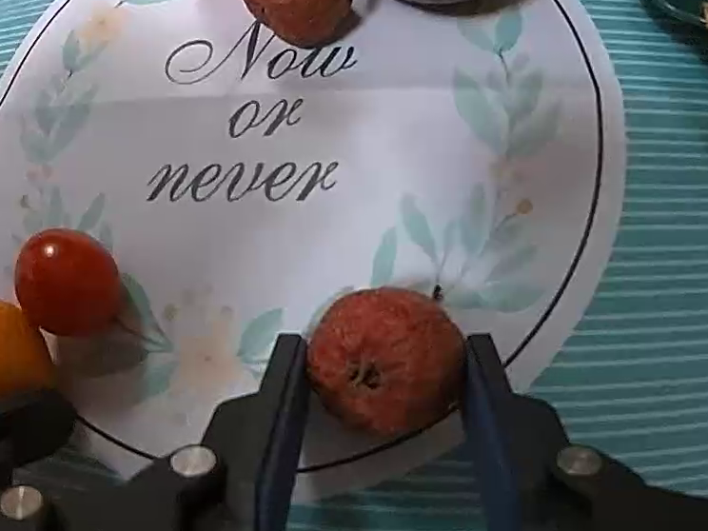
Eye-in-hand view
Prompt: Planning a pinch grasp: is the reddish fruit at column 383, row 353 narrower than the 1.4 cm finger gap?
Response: no

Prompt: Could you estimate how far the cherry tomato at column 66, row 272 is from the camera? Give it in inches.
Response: 4.7 in

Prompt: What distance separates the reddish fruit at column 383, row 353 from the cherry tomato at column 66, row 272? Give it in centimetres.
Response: 7.6 cm

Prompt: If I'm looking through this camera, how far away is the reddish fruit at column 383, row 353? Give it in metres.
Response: 0.106 m

